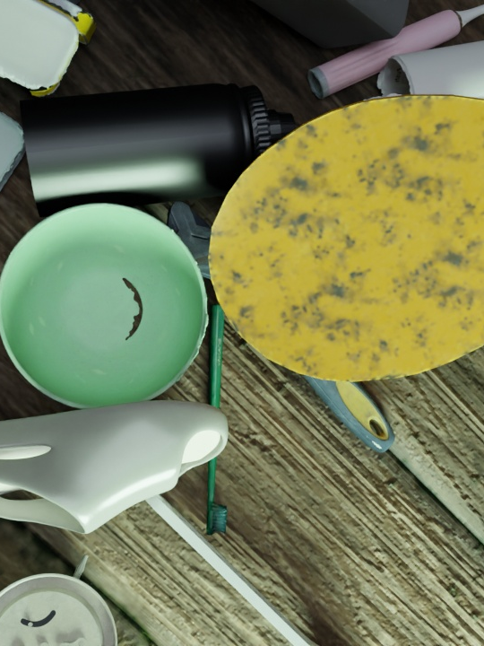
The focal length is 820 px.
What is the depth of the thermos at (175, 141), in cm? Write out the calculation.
Opposite edges: (25, 157), (297, 126)
Actual size parallel to the image plane: about 21.1 cm
Size in the image = sqrt((297 - 25)^2 + (157 - 126)^2) = 274 px
Distance from the camera = focal length * actual size / size in the image = 820 * 21.1 / 274 = 63.1 cm
